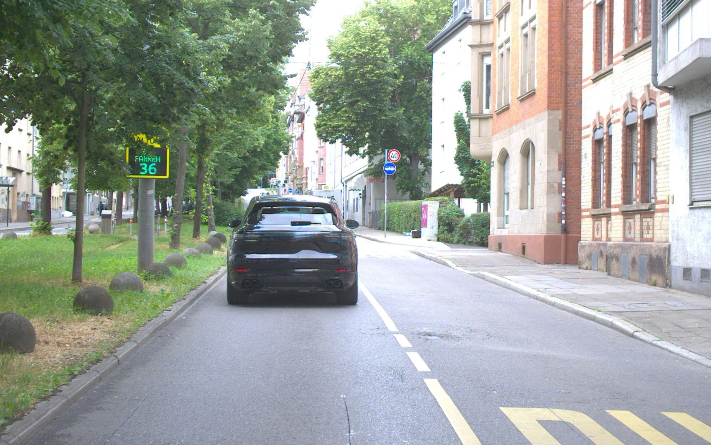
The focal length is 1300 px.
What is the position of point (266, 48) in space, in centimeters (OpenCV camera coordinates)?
(-233, -450, 3402)

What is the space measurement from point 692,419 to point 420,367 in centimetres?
320

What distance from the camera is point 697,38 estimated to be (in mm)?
21243

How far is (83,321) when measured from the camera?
1480 cm

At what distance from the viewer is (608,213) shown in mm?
29968

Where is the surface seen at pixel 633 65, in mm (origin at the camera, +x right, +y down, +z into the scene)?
(5740, -3217, 26926)

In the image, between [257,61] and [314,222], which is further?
[257,61]

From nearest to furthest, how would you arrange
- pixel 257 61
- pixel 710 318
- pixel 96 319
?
pixel 96 319, pixel 710 318, pixel 257 61

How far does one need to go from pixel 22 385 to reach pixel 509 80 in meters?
34.5

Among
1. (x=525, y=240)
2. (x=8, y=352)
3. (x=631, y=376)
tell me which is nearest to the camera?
(x=8, y=352)

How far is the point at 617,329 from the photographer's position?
17380mm

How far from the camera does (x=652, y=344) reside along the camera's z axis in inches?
612

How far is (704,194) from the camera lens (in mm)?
22018

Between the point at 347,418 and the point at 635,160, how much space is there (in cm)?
1843

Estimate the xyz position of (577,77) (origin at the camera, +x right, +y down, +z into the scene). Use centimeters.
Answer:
(596, -384, 3490)

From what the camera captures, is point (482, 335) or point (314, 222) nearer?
point (482, 335)

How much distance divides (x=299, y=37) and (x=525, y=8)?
8.16 m

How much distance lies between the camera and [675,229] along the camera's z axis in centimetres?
2371

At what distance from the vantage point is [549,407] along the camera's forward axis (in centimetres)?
1011

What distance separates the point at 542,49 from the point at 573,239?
6.18 m

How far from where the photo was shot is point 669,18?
75.3 feet

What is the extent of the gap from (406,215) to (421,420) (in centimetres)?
6424

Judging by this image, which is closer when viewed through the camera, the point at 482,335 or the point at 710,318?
the point at 482,335
